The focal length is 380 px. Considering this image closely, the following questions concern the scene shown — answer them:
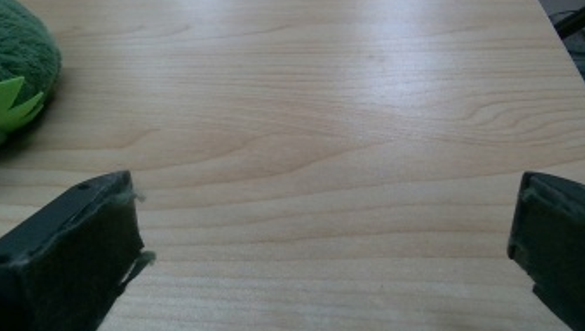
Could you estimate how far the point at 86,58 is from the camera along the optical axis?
23.1 cm

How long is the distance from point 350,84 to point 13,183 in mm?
162

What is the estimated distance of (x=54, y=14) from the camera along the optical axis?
276 millimetres

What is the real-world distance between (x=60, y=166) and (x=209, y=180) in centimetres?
7.2

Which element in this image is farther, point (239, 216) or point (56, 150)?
point (56, 150)

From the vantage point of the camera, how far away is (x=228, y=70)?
208mm

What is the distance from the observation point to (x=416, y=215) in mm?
137

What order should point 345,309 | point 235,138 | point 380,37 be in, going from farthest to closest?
point 380,37 > point 235,138 > point 345,309

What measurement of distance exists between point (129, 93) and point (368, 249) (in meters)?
0.150

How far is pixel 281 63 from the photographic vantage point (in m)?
0.208

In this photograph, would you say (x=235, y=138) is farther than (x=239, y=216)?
Yes

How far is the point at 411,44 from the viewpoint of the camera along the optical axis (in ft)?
0.687

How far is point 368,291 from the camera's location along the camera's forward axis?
0.120m

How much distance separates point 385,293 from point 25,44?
0.187 meters

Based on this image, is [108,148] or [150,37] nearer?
[108,148]

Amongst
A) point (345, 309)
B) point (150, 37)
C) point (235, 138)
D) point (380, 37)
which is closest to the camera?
point (345, 309)

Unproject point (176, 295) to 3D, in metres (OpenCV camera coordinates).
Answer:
(-0.038, 0.043, 0.125)

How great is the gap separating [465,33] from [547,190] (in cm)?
16.5

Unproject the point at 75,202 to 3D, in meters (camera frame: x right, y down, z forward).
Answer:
(-0.040, 0.007, 0.070)

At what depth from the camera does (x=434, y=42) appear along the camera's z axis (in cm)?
20.9

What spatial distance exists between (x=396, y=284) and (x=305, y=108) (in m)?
0.093

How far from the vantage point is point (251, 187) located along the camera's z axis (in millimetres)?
152

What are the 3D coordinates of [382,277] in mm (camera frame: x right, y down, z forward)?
(29, 36, 123)
